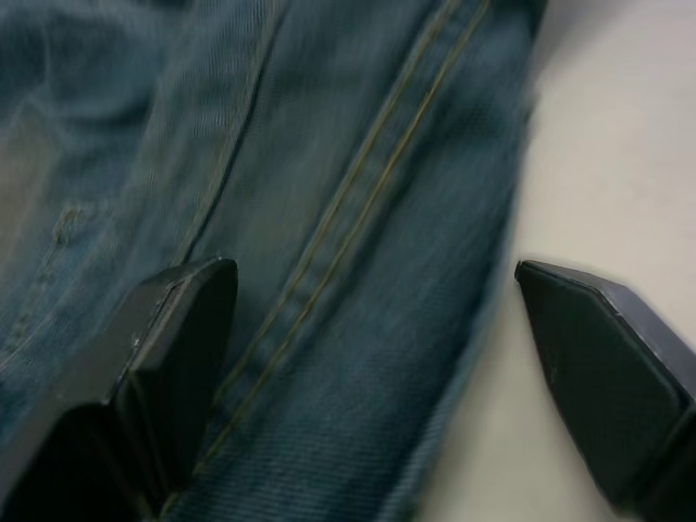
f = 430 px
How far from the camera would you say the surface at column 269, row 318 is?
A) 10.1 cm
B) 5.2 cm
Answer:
A)
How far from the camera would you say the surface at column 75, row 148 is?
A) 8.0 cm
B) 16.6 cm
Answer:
B)
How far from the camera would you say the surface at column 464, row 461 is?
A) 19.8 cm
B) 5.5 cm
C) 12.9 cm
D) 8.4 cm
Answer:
D)
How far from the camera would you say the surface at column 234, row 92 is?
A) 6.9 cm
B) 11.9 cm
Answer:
B)
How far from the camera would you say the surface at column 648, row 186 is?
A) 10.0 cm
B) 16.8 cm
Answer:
A)
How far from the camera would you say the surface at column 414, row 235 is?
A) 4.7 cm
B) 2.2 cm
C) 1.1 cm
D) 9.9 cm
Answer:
D)
